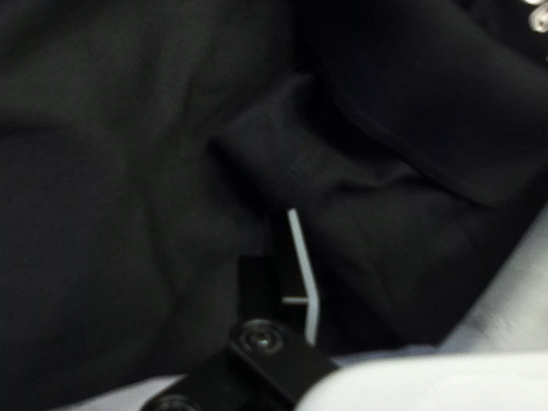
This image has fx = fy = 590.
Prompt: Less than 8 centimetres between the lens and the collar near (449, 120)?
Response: No

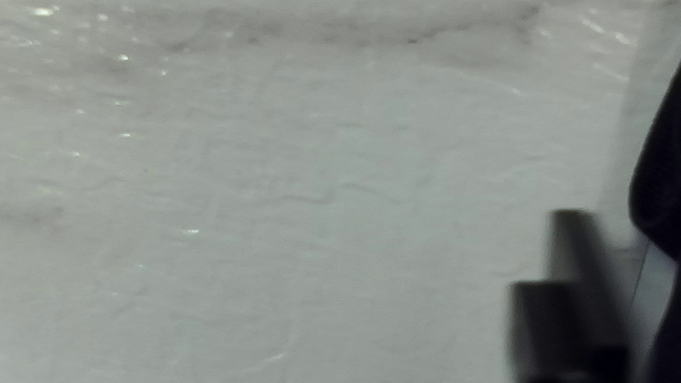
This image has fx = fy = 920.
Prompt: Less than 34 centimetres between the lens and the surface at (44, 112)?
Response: Yes

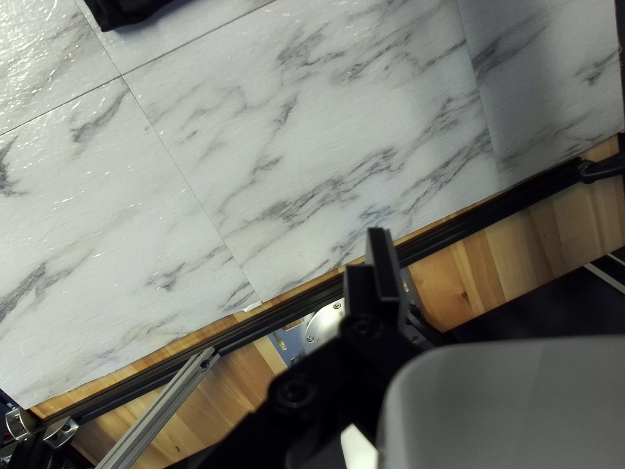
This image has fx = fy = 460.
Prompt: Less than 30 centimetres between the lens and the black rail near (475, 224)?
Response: No

